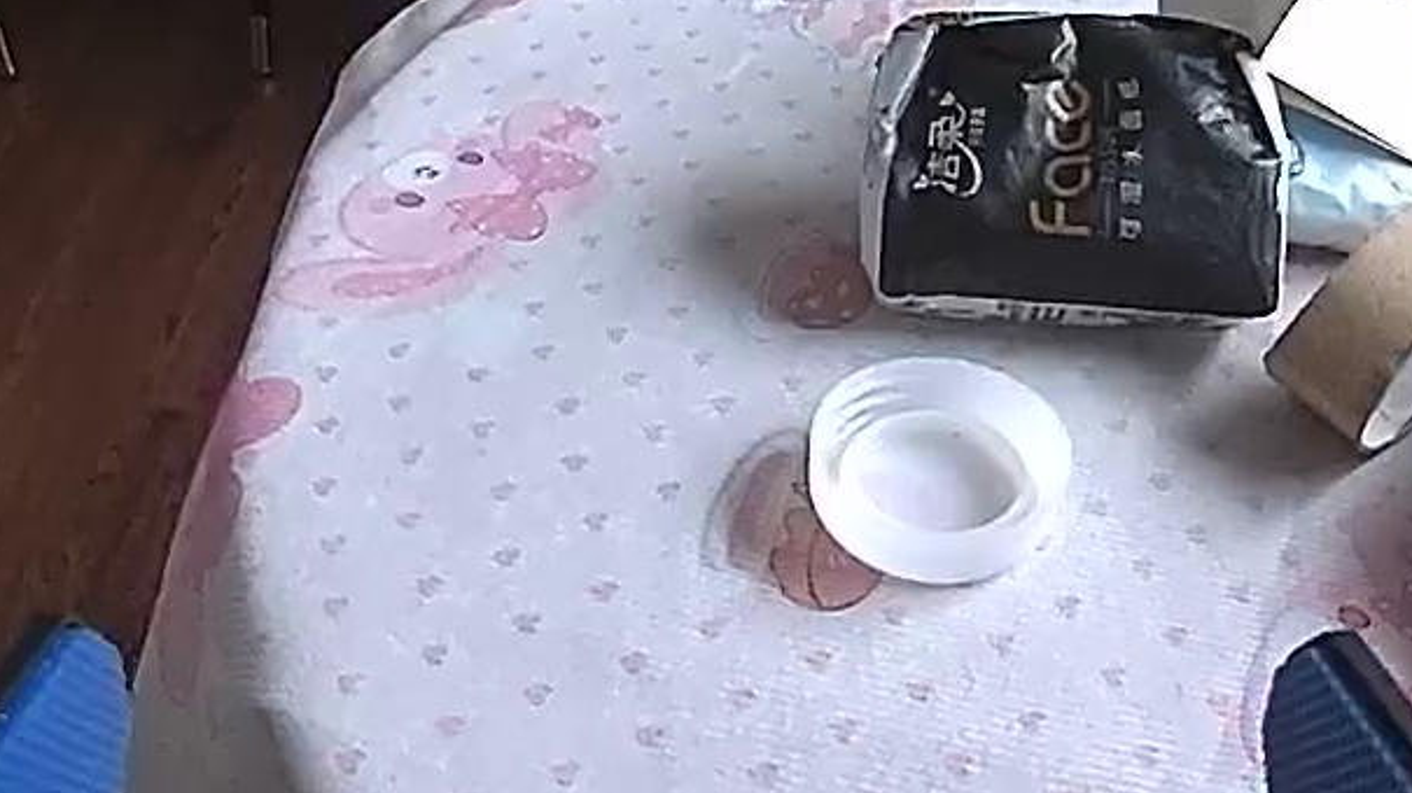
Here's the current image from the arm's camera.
Measuring distance in pixels from the image's bottom edge, which of the black pack or the white lid is farther? -> the black pack
Should the camera swing right or left to bring the white lid toward the centre of the view? -> right
